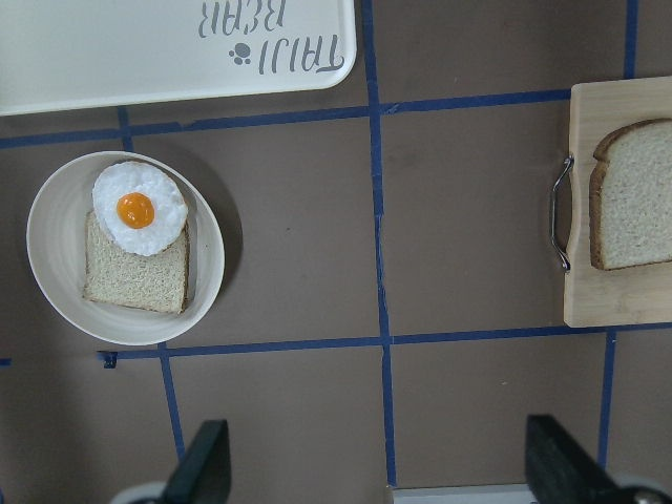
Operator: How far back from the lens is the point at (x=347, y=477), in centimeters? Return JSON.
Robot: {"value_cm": 56.8}
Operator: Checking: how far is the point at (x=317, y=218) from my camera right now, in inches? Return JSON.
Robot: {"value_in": 19.5}
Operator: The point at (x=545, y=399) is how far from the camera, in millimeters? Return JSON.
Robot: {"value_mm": 534}
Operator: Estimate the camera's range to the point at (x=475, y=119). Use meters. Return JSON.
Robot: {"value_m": 0.465}
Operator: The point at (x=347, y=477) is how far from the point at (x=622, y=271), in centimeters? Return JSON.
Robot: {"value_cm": 37.7}
